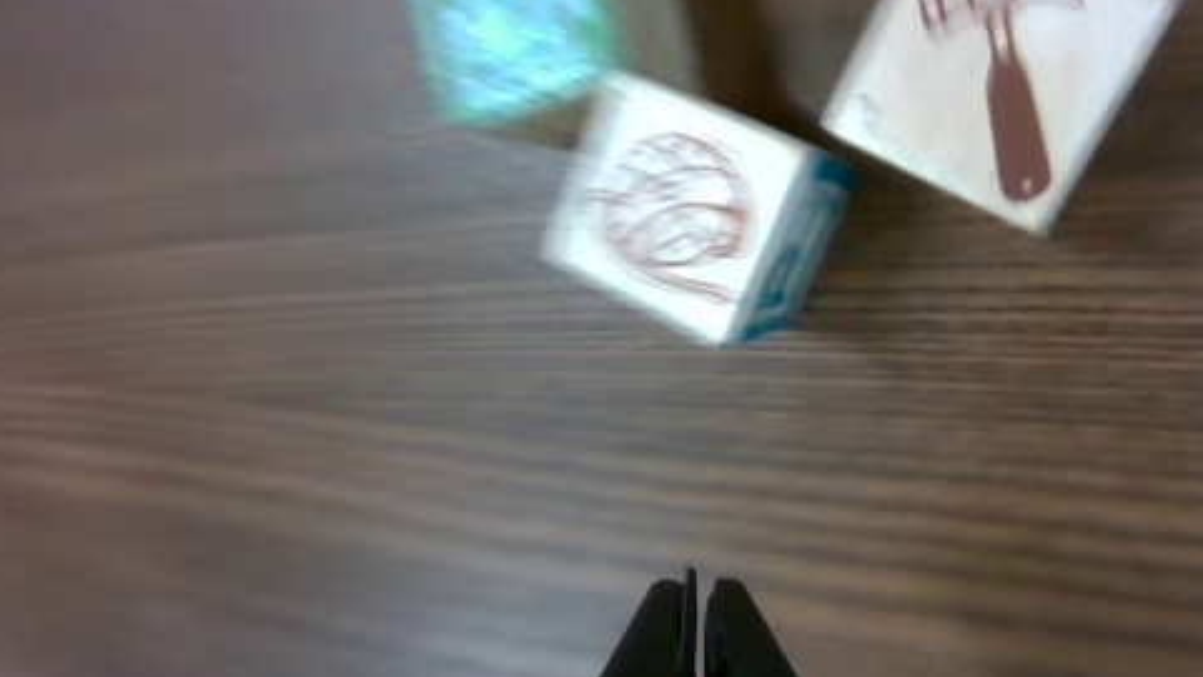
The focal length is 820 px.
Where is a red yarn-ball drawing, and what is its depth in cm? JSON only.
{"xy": [670, 196], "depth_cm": 10.2}
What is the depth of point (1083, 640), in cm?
11.8
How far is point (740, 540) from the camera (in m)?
0.14
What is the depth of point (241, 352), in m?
0.18
